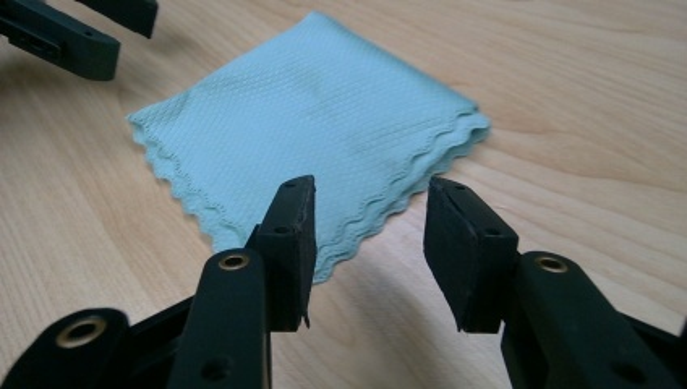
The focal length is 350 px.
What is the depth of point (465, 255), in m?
0.074
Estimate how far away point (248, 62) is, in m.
0.197
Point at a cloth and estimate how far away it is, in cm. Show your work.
Location: (318, 109)
Edge pixels: (200, 222), (390, 55)
Apparent size = √((390 - 200)² + (222 - 55)²) = 253 px
True size ≈ 12.2 cm
Depth = focal length × true size / apparent size = 350 × 12.2 / 253 = 16.9 cm
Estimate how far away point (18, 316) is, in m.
0.134
